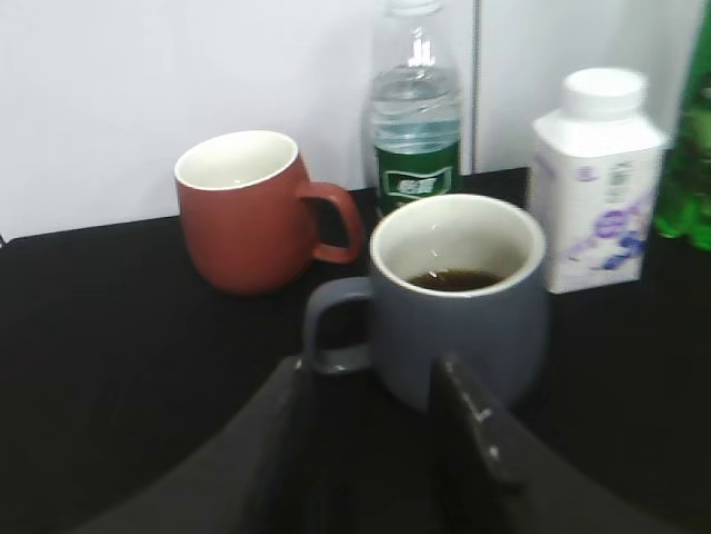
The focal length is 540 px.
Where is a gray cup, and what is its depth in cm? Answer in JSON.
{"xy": [461, 313], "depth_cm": 22.3}
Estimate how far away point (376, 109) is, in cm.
33.1
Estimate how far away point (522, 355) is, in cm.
24.6
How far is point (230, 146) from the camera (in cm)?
36.5
